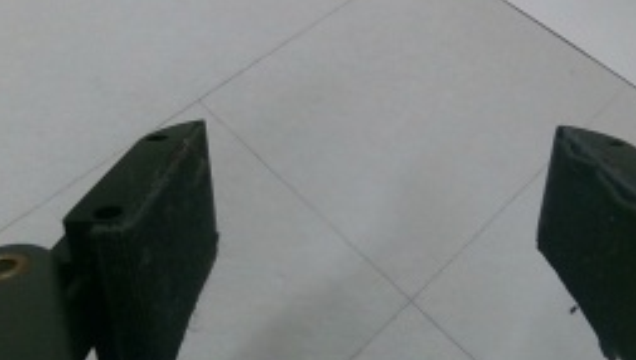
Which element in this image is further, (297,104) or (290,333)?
(297,104)

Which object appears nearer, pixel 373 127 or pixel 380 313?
pixel 380 313

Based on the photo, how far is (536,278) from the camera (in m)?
0.143

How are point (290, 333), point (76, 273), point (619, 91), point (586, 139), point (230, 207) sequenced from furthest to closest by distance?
point (619, 91)
point (230, 207)
point (290, 333)
point (586, 139)
point (76, 273)

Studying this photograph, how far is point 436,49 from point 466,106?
2.6 cm

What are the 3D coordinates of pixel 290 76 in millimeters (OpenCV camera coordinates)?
(-9, -33, 182)

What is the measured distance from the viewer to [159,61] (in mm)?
186

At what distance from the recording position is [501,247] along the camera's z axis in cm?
14.8

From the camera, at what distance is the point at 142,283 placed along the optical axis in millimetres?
77

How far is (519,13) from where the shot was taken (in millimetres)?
197

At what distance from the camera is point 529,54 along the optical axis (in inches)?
7.35

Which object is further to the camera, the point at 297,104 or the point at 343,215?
the point at 297,104

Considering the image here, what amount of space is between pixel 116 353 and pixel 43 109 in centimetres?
12.0

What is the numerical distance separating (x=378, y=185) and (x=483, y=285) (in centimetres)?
4.1

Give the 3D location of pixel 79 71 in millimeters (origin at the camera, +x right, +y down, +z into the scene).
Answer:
(-78, -35, 183)

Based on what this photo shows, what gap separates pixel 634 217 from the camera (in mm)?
82

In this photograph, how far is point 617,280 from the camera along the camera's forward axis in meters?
0.086

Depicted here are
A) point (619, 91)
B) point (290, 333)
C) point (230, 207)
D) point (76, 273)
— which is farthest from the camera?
point (619, 91)

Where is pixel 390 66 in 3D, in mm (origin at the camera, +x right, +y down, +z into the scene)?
(25, -38, 184)

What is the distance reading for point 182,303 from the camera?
9.1 cm

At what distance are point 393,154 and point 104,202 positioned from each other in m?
0.101

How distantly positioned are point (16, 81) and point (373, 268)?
0.425ft
